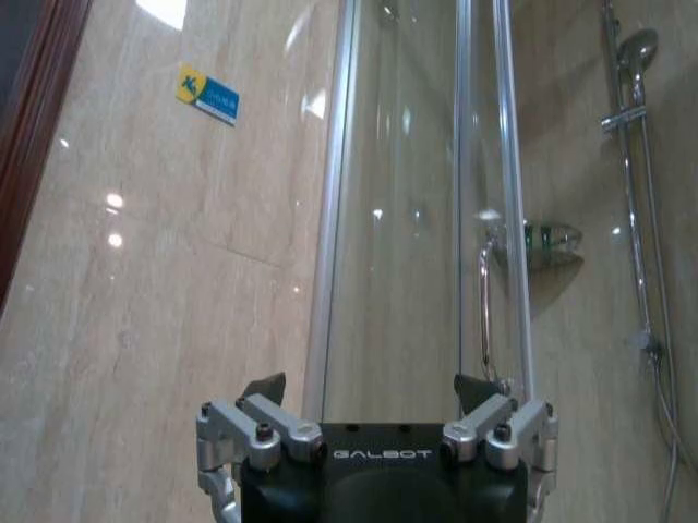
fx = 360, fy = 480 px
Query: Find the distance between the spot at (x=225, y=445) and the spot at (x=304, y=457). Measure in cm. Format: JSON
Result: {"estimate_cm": 4.3}
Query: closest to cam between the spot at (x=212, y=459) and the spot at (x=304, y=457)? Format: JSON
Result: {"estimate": "spot at (x=304, y=457)"}
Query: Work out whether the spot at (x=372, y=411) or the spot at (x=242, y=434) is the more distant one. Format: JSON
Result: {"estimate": "spot at (x=372, y=411)"}
